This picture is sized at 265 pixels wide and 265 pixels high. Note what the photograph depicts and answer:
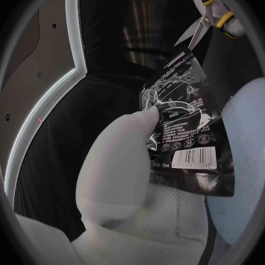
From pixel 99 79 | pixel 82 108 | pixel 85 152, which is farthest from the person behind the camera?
pixel 99 79

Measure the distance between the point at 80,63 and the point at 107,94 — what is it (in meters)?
0.717

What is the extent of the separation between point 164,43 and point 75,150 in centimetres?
125.1

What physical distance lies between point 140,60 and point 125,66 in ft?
0.761

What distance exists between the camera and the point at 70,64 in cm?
84.4

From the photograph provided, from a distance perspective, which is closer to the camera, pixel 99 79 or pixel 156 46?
pixel 156 46

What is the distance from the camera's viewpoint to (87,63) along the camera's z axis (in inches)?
40.54

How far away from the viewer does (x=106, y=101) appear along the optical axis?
35.21 inches

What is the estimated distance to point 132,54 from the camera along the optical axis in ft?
2.710

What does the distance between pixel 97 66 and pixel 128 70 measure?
0.539 m

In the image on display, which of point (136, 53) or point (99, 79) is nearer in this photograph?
point (136, 53)

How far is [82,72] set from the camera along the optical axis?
1.084 meters

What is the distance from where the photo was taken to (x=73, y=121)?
0.747m

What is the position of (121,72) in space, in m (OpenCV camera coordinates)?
(-0.159, -0.702, 1.046)

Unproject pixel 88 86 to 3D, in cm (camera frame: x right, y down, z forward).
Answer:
(-66.5, -55.4, 104.4)

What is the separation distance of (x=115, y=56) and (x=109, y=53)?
0.095 m

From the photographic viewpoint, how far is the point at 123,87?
40.28 inches

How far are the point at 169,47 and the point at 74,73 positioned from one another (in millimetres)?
1394

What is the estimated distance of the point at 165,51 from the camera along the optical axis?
685 mm

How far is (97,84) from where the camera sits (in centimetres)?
106.0

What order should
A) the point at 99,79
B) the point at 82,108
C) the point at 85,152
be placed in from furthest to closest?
the point at 99,79
the point at 82,108
the point at 85,152

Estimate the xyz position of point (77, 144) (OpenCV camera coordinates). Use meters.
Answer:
(-0.496, 0.091, 0.631)
